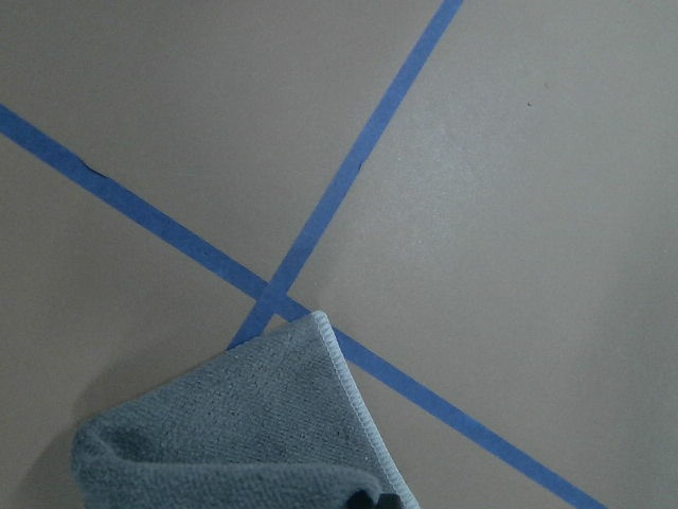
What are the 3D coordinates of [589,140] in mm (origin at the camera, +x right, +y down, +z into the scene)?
(163, -75, 319)

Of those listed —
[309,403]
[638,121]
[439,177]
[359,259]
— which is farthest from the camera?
[638,121]

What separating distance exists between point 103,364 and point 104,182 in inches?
3.08

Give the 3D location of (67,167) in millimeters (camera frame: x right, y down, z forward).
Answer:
(-117, -39, 211)

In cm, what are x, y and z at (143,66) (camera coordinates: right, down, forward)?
(-9.0, -8.8, 22.7)

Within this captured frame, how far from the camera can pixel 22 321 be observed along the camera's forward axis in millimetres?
200

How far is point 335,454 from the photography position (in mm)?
230

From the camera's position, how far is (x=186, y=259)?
22.4 cm

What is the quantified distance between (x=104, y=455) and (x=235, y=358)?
62 millimetres

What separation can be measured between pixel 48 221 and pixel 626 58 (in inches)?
14.56

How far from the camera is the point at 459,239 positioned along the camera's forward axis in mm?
277

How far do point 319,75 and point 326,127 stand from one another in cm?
2.8

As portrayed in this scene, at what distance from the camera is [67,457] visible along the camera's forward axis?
20.0 centimetres

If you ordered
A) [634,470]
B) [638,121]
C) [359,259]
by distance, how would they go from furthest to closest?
[638,121], [634,470], [359,259]

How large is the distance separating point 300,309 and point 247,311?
26 millimetres

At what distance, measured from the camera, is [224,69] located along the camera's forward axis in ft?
0.787

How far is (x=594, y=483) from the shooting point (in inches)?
11.45

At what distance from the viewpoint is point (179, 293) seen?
222mm

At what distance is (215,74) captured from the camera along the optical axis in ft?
0.781

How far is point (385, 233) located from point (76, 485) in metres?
0.179

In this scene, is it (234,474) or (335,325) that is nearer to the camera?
(234,474)

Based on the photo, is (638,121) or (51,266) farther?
(638,121)

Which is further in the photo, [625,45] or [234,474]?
[625,45]
